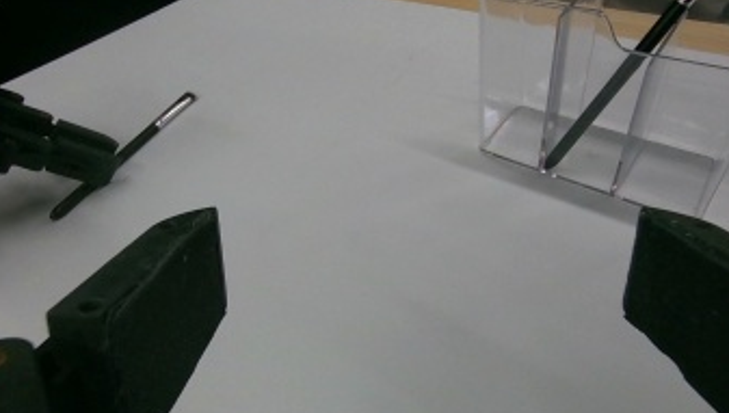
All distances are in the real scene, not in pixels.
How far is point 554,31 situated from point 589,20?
0.017 metres

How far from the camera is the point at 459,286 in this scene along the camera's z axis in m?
0.229

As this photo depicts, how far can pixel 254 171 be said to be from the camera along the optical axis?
320 millimetres

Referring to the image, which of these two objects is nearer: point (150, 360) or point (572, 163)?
point (150, 360)

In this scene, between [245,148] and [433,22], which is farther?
[433,22]

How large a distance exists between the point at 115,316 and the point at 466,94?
1.042 feet

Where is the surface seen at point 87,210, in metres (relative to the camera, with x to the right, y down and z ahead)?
(-0.184, 0.003, 0.318)

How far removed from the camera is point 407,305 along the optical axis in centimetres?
22.7

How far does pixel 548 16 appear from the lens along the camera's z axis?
0.211 m

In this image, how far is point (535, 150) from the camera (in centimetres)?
26.8

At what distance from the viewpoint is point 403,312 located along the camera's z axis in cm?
22.5

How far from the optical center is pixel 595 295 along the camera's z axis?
0.214 metres

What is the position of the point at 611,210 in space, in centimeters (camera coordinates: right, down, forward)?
(13.3, 0.2, 24.7)

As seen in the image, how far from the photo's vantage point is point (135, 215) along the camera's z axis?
1.011 feet

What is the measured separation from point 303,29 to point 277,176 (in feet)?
0.735

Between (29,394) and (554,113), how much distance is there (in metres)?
0.243

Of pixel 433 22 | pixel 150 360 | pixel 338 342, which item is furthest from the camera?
pixel 433 22

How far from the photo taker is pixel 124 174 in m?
0.342

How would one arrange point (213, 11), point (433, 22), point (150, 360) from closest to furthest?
1. point (150, 360)
2. point (433, 22)
3. point (213, 11)

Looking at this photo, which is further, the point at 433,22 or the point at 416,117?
the point at 433,22

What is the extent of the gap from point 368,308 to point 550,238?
0.100m

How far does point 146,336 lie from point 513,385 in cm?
16.4

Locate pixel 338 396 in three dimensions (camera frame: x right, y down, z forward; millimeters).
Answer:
(-11, 81, 201)
